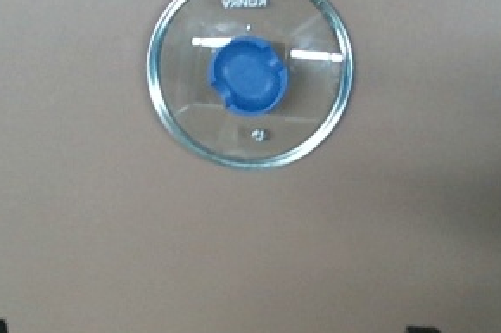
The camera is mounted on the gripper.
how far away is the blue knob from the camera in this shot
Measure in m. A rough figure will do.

0.52 metres.

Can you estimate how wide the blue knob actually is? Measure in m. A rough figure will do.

0.05 metres.

